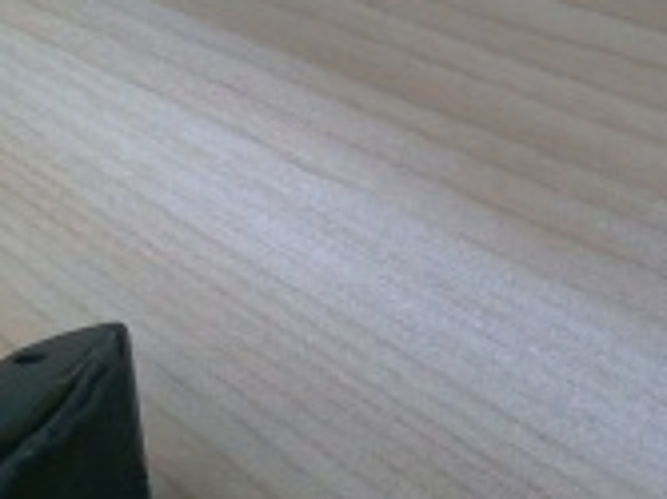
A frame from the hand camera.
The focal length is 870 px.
Pixel [81, 265] has a depth from the camera of 5 inches.
Along the camera's viewing axis, pixel [237, 301] is 4 inches out.
The range from the camera to pixel [525, 133] is 5 inches.
Along the camera's viewing axis, pixel [65, 53] is 5 inches out.
The distance between the lens and pixel [345, 321] is 4 inches.
Between pixel [65, 53] and pixel [237, 301], the distance is 2 inches.
The camera is separated from pixel [305, 53] by 5 inches.
